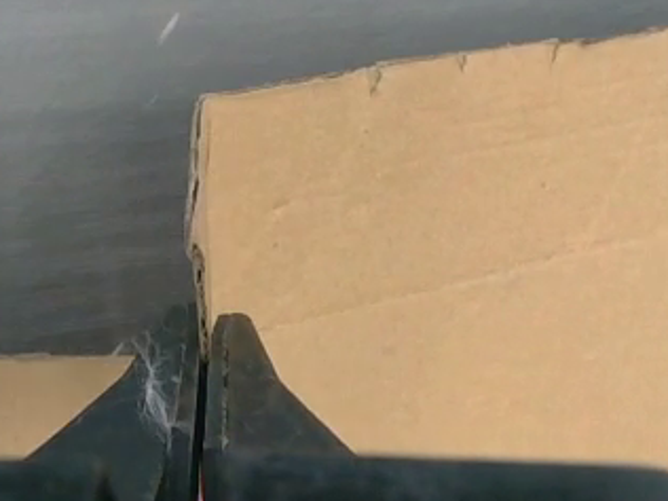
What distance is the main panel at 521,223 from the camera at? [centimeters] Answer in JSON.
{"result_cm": 24.3}
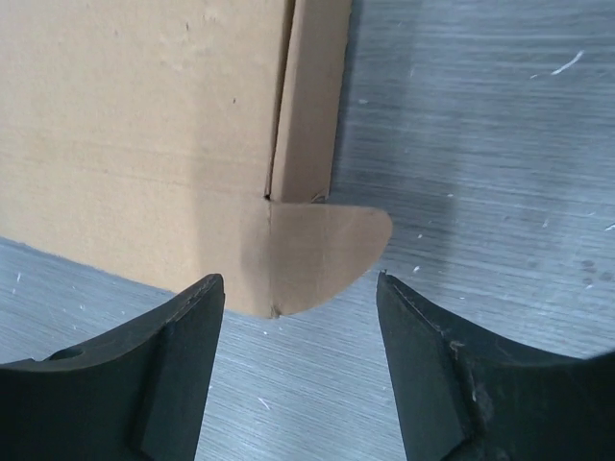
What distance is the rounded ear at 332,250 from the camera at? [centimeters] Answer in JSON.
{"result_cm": 16.1}
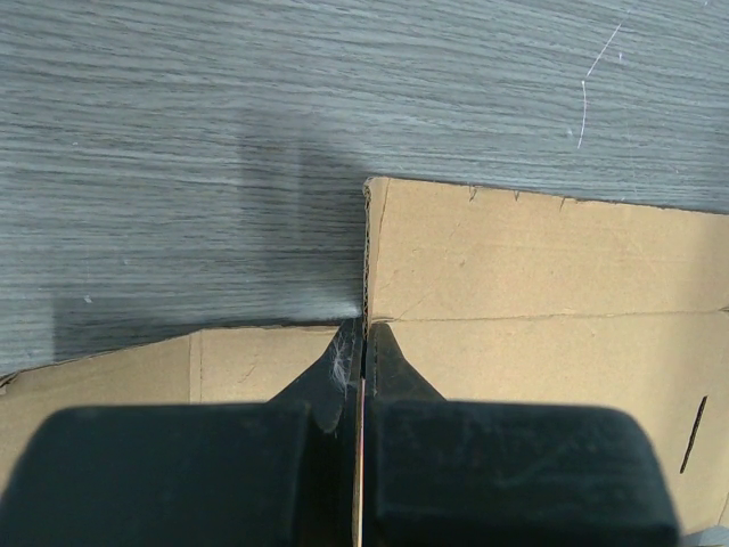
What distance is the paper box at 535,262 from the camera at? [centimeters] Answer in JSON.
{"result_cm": 21.2}
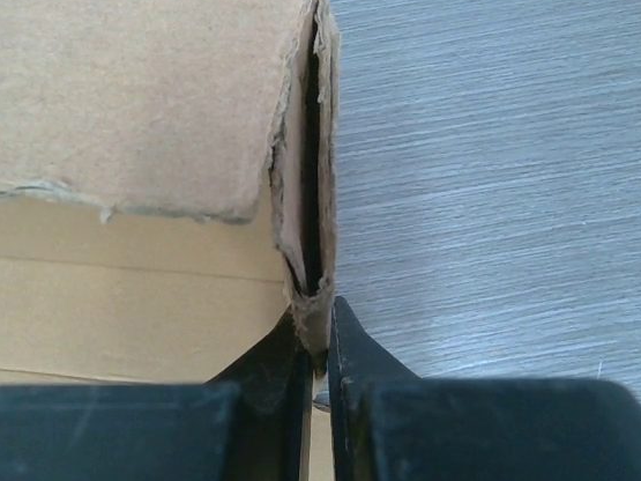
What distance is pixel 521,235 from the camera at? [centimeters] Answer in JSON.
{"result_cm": 25.0}
